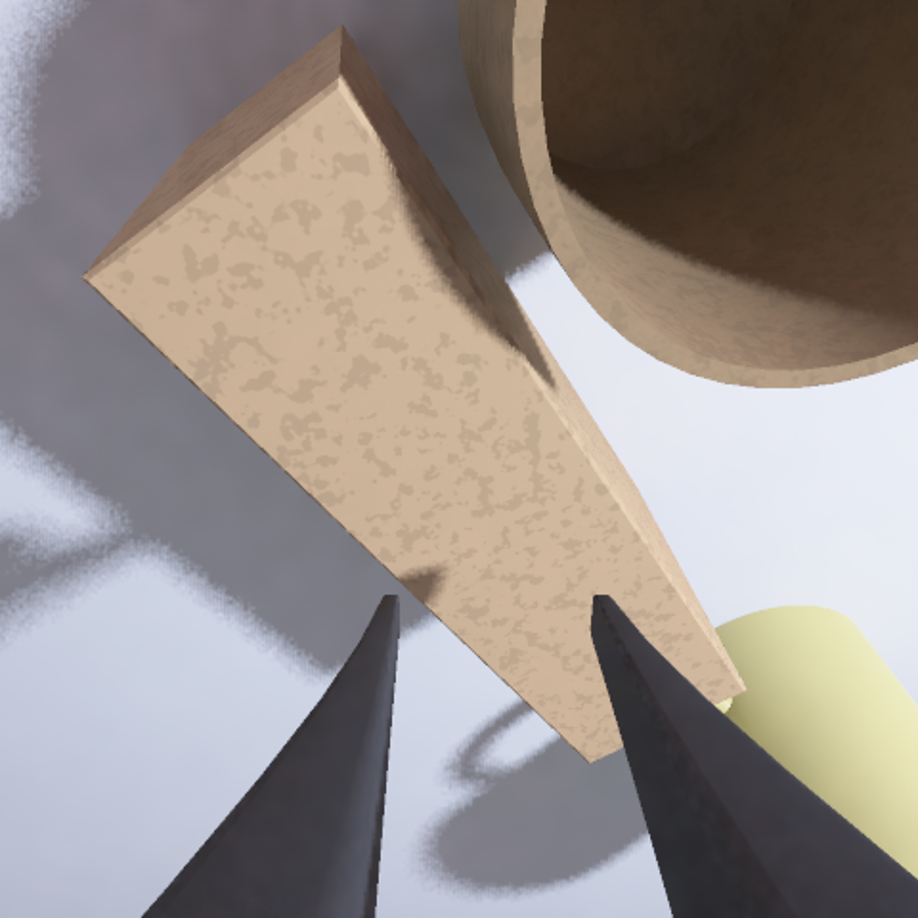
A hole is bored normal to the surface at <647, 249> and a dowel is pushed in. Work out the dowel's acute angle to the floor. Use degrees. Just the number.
3

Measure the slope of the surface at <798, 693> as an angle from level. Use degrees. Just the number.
90

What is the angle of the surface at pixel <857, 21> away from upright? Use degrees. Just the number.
7

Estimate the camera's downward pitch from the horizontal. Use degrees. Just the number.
54

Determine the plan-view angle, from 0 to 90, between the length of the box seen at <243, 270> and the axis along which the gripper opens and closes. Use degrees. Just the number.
56

